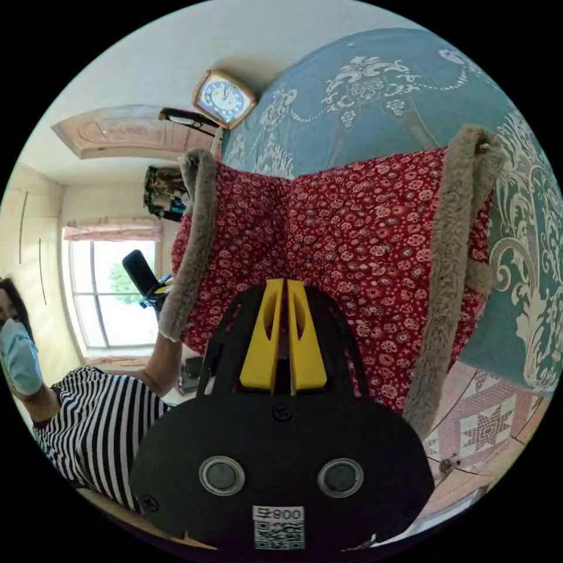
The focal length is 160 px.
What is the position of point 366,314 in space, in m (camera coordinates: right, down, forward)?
(0.075, 0.025, 0.138)

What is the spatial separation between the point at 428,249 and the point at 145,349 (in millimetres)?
3732

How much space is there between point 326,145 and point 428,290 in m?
0.318

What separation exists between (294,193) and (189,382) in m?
3.578

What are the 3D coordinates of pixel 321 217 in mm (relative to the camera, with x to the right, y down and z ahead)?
(46, -84, 187)

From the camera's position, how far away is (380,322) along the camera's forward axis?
128mm

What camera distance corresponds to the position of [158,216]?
1.567m

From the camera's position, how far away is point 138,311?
2.229 m

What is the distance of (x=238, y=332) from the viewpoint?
78 mm

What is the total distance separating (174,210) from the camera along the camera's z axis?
1.705 meters

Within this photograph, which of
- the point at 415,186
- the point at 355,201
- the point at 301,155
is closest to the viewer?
the point at 415,186

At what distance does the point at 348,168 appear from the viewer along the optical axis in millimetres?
164

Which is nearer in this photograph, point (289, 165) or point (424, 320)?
point (424, 320)

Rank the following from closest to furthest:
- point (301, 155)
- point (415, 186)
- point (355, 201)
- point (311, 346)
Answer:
point (311, 346), point (415, 186), point (355, 201), point (301, 155)

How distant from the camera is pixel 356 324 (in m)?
0.143

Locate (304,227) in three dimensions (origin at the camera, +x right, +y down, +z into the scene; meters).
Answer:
(0.026, -0.076, 0.202)

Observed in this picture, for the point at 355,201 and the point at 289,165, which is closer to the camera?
the point at 355,201

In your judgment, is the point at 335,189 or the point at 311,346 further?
the point at 335,189

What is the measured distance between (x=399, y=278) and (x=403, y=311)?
2.7 cm

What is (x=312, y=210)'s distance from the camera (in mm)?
197

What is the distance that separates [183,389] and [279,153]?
364.7 cm

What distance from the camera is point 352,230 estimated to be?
15.7 cm

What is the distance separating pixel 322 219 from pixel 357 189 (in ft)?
0.177
